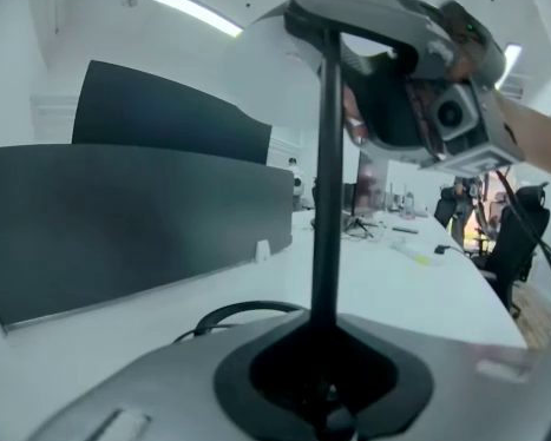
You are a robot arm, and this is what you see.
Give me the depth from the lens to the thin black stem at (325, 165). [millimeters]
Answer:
84 mm
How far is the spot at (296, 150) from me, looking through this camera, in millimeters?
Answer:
4906 mm
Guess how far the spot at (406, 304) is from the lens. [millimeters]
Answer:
258 mm
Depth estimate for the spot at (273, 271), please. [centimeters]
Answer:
43.7 cm
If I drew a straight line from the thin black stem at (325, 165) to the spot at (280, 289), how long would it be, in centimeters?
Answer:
31.9 cm
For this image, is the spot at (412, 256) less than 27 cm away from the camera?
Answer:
no
